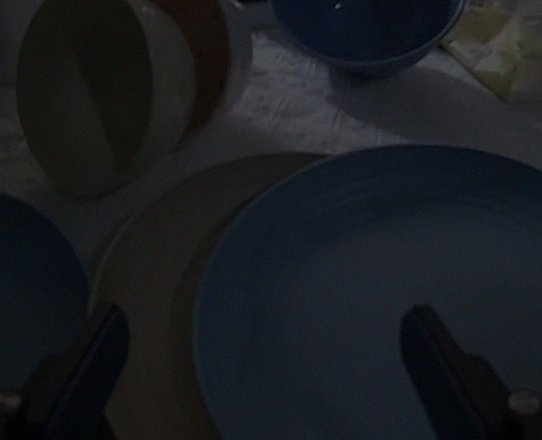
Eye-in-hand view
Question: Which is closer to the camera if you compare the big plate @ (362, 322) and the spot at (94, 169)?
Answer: The big plate @ (362, 322).

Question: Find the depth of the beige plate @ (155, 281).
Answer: 0.183 meters.

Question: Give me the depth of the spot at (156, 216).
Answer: 0.196 meters.

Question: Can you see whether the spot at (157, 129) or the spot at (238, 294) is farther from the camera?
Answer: The spot at (157, 129).

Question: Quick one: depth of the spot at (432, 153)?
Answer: 0.222 meters.

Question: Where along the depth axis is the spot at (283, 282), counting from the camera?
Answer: 0.191 meters.

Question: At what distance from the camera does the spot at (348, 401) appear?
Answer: 0.155 meters.

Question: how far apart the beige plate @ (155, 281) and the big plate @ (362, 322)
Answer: 0.088 meters.

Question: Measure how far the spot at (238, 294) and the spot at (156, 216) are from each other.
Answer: 0.052 meters.

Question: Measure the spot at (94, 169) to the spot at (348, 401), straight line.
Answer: 0.196 meters.

